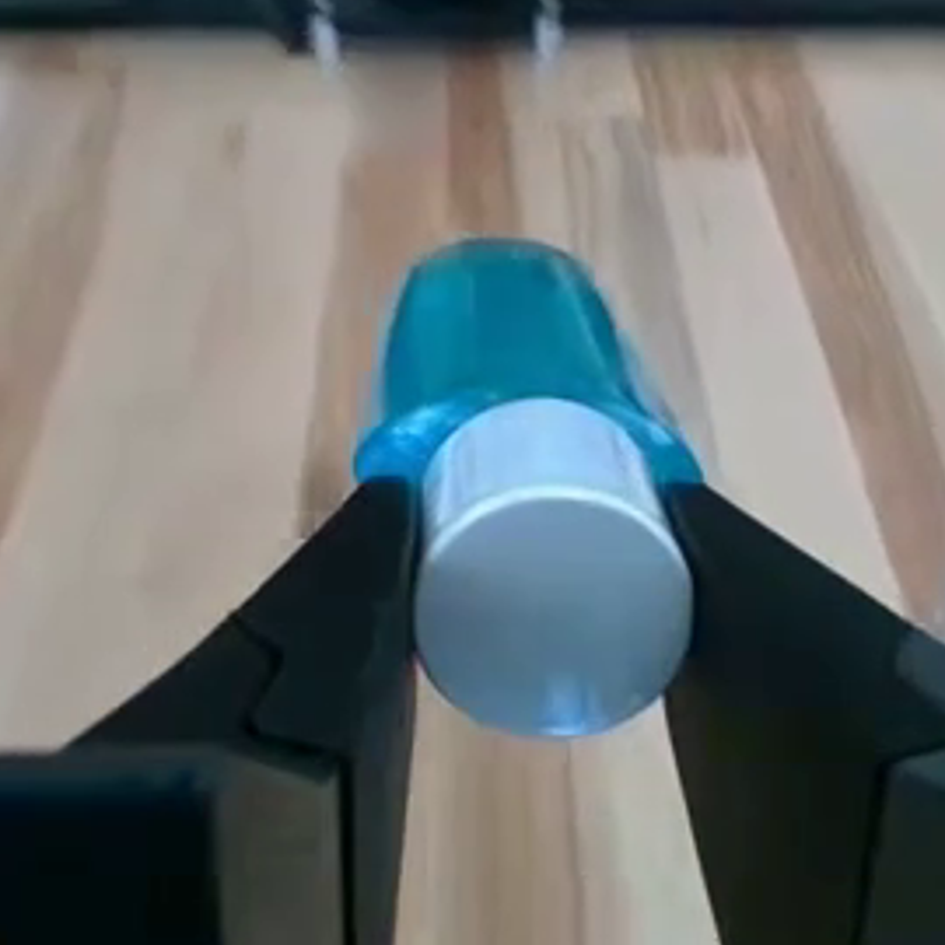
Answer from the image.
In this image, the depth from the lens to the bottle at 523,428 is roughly 10.0 centimetres.
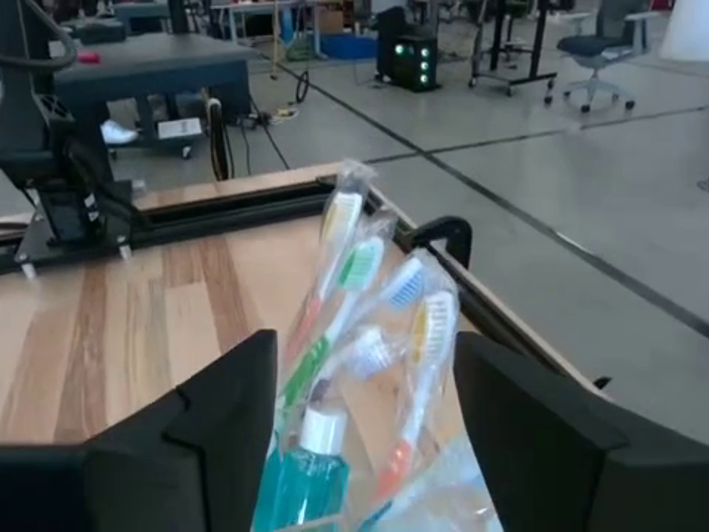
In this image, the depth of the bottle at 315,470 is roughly 24.3 centimetres.
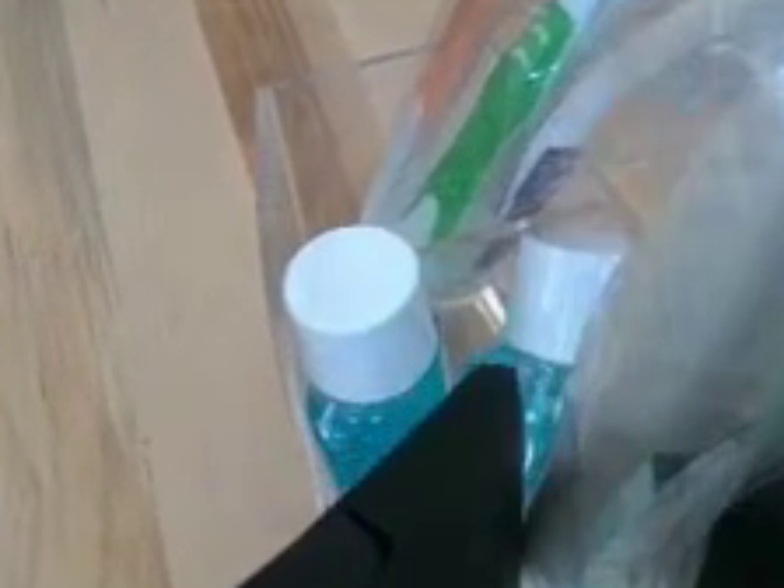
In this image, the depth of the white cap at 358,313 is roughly 18.0 centimetres.
